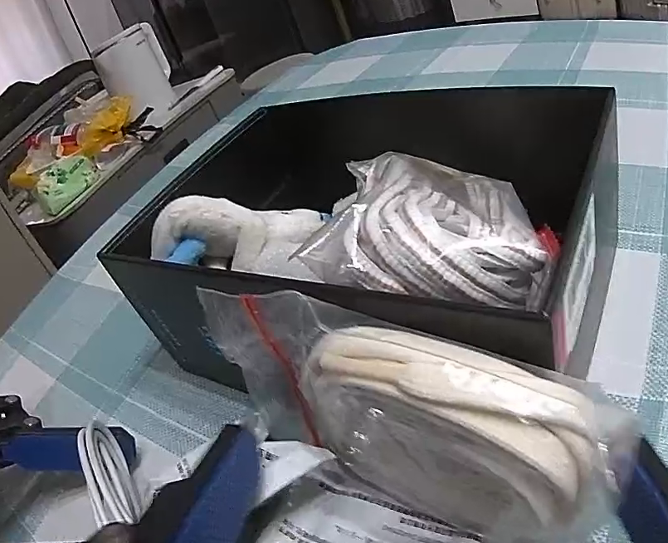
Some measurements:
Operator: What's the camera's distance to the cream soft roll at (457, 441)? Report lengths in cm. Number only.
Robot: 9.8
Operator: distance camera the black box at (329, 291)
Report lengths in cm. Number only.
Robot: 12.2
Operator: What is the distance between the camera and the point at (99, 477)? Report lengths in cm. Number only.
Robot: 15.9
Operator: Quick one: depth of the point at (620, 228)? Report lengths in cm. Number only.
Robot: 20.3
